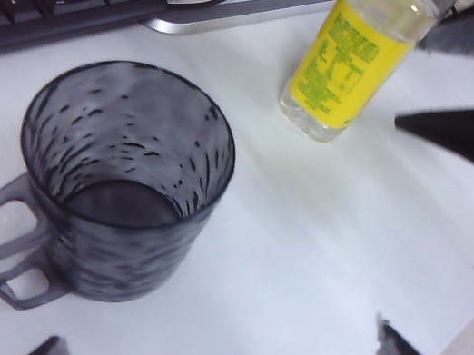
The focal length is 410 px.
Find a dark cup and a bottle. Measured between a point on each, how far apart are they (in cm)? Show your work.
Dark cup: pixel (129, 148), depth ≈ 22.7 cm
Bottle: pixel (391, 1), depth ≈ 23.0 cm
Difference in the image plane ≈ 16.6 cm
Depth difference = 23.0 − 22.7 = 0.3 cm
Straight-line distance = √(difference in the image plane² + depth difference²) = √(16.6² + 0.3²) = 16.6 cm
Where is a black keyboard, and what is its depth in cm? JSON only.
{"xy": [20, 3], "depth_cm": 25.8}
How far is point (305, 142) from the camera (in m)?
0.320
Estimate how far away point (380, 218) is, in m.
0.306
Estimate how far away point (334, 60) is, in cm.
26.7
